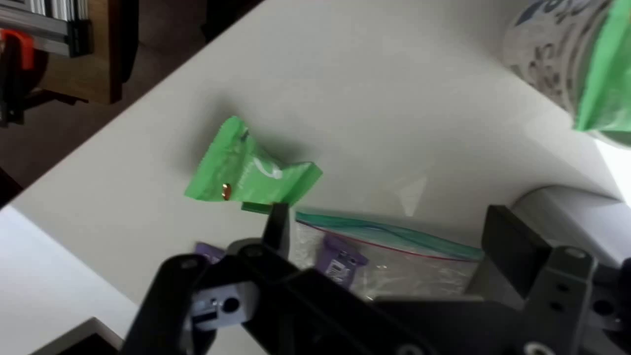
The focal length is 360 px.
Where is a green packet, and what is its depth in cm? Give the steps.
Position in the image: (251, 169)
Endpoints: (205, 152), (292, 205)
Span in pixels = √((292 - 205)² + (205 - 152)²) = 102 px
Physical span ≈ 8.7 cm
Depth = focal length × physical span / span in pixels = 360 × 8.7 / 102 = 30.7 cm
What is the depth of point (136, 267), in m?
0.394
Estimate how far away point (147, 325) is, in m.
0.084
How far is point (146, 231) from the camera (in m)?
0.373
